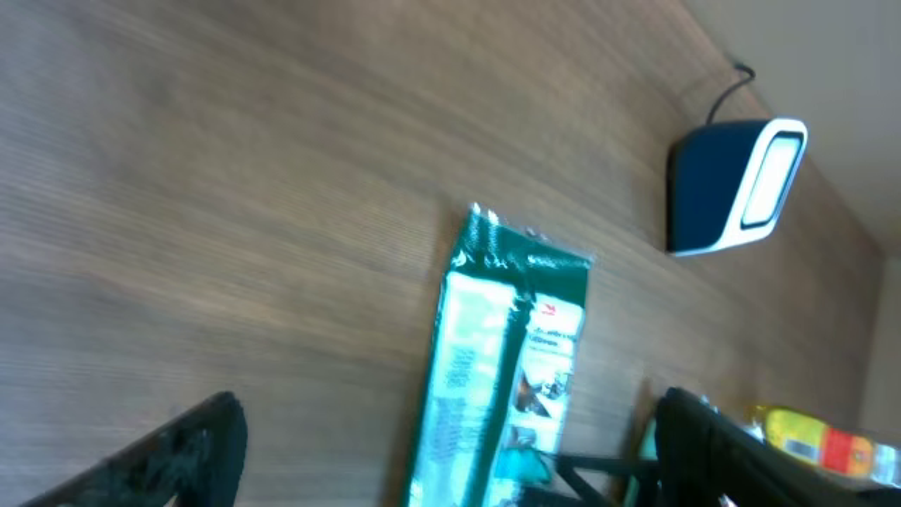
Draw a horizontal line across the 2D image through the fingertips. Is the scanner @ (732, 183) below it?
No.
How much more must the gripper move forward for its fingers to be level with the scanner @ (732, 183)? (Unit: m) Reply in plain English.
Estimated 0.284 m.
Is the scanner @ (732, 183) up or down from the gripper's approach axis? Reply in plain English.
Move down.
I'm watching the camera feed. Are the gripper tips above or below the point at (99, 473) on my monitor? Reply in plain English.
The gripper tips appear above the point at (99, 473) in the picture.
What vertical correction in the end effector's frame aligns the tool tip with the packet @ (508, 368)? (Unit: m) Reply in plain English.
Move the gripper 0.133 m down.
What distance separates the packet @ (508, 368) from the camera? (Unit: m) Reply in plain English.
Roughly 0.310 m.
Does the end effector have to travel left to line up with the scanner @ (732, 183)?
no
